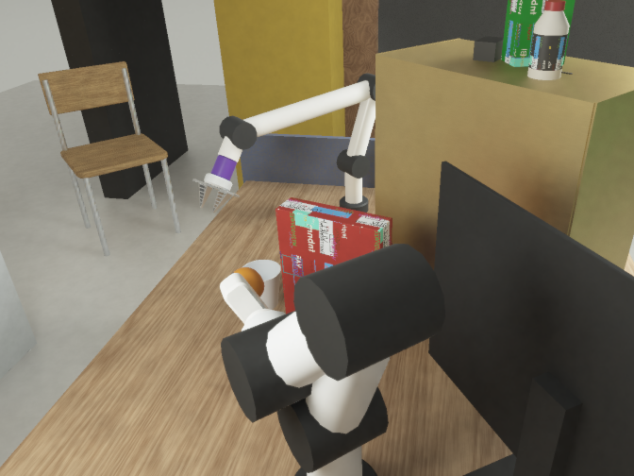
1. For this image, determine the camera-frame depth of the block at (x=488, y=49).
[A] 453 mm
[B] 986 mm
[B] 986 mm
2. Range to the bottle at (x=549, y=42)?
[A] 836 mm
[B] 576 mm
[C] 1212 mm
[A] 836 mm
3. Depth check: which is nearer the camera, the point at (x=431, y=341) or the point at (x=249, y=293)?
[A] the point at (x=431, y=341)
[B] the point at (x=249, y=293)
[B] the point at (x=249, y=293)
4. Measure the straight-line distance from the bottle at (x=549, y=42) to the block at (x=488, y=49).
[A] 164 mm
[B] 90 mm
[A] 164 mm
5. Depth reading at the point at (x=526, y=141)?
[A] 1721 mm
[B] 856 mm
[B] 856 mm
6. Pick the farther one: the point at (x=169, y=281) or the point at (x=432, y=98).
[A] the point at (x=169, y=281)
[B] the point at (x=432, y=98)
[A] the point at (x=169, y=281)
